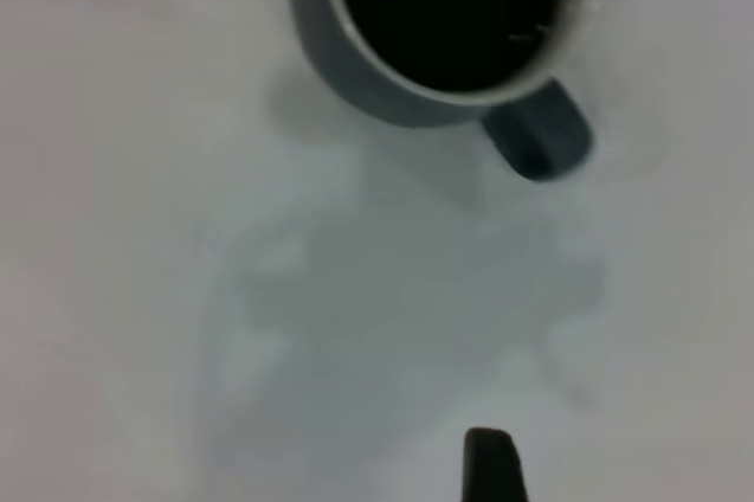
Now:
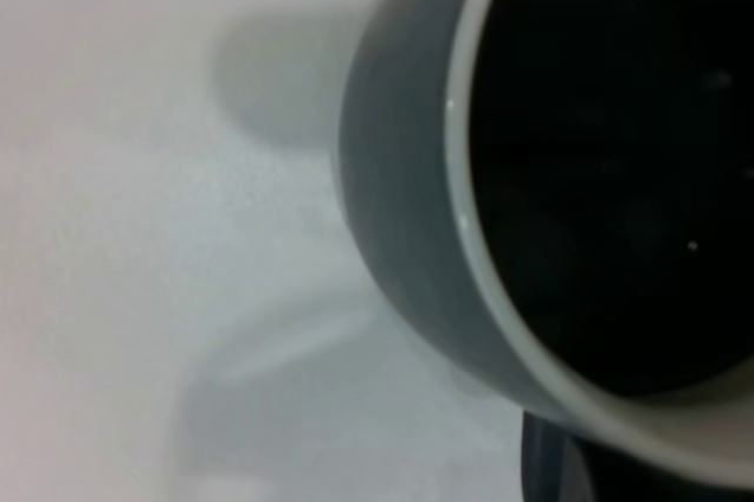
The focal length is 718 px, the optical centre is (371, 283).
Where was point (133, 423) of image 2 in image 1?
out of view
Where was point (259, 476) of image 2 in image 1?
out of view
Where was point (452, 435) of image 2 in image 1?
out of view
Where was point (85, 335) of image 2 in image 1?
out of view
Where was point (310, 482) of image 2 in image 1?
out of view
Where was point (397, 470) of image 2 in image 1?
out of view
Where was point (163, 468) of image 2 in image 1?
out of view
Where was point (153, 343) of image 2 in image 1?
out of view
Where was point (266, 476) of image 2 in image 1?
out of view
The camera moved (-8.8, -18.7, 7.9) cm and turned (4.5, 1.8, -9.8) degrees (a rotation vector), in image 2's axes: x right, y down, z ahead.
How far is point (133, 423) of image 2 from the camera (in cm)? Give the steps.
In image 1: out of view, so can't triangulate
Depth: about 18.2 cm
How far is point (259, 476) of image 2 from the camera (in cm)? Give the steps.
In image 1: out of view, so can't triangulate
Depth: about 19.0 cm
